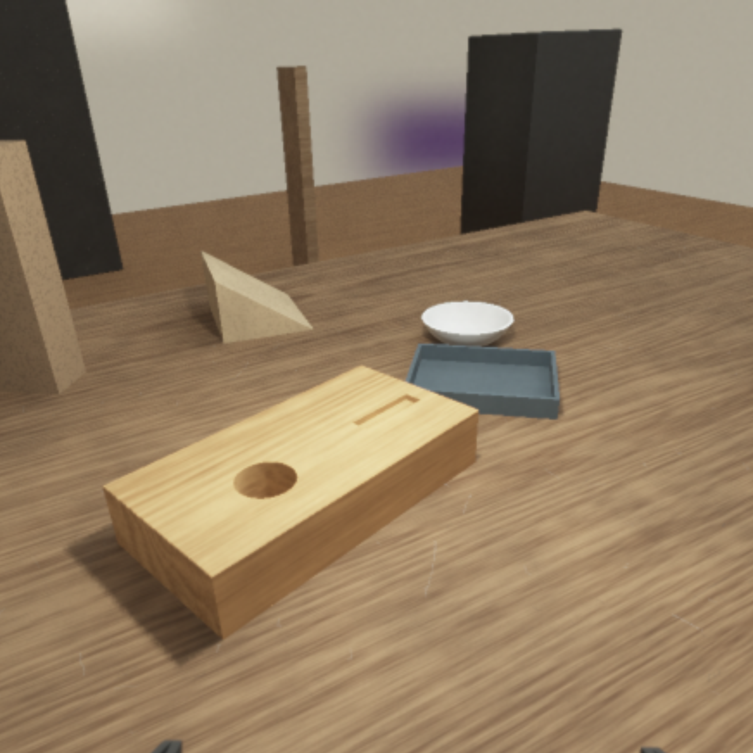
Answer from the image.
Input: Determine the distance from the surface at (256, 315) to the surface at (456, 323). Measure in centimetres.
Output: About 19.1 cm
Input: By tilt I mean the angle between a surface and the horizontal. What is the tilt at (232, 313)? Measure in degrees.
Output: About 90 deg
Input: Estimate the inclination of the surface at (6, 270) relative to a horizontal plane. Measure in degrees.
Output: About 90 deg
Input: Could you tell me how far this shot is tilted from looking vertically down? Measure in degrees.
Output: About 64 deg
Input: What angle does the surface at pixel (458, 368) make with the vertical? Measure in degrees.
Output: About 88 deg
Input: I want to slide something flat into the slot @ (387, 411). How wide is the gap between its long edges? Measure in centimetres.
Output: About 1.3 cm
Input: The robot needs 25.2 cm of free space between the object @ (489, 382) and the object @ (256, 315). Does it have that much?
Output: No
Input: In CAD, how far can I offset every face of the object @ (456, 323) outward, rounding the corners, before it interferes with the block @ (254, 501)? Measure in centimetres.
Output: About 12.3 cm
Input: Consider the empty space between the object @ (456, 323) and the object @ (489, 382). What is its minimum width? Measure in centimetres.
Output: About 1.2 cm
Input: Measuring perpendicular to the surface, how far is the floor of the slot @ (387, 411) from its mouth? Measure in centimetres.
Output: About 0.4 cm
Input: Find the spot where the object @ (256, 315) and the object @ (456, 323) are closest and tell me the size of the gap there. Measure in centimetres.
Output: About 11.1 cm
